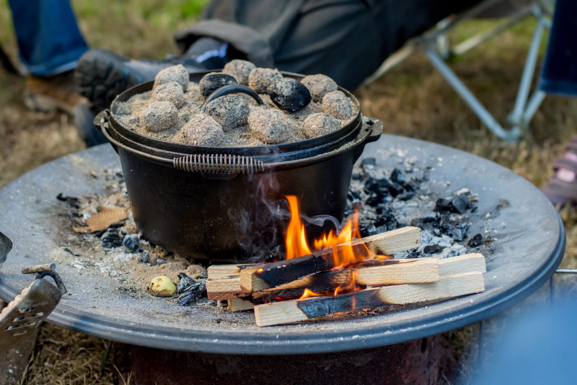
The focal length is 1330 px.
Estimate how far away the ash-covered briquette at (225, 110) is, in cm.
161.6
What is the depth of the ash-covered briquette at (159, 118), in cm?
161.7
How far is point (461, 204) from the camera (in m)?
1.84
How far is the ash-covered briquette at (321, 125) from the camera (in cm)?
161.6
